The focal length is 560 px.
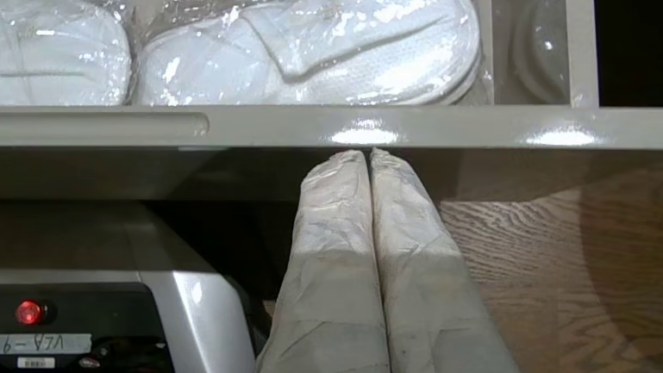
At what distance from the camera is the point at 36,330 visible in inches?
22.50

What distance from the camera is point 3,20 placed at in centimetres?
45.5

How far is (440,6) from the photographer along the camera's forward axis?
1.355ft

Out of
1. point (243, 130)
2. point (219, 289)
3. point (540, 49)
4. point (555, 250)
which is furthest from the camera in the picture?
point (555, 250)

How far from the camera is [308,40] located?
42.9 cm

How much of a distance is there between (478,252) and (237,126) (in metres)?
0.656

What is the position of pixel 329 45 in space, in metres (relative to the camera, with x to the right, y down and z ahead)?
(-0.002, -0.107, 0.424)

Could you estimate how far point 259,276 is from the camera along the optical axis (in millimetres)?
794

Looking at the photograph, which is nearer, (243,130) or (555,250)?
(243,130)

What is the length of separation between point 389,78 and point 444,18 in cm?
6.1

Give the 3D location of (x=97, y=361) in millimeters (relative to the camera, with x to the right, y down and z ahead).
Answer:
(-249, 187, 578)

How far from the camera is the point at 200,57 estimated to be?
17.39 inches

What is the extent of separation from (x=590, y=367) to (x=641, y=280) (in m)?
0.149

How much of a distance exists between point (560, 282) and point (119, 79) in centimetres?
67.0

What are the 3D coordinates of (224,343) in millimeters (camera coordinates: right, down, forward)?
(-111, 163, 568)

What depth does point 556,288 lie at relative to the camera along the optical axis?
81.2 centimetres

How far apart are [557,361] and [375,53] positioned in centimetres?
59.5

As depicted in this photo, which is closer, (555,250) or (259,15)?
(259,15)

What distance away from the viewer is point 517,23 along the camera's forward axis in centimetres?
38.7

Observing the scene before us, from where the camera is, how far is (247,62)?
16.99 inches

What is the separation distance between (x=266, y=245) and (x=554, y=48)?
0.552 meters

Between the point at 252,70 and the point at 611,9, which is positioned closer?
the point at 252,70

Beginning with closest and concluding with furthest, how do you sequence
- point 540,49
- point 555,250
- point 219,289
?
point 540,49 → point 219,289 → point 555,250
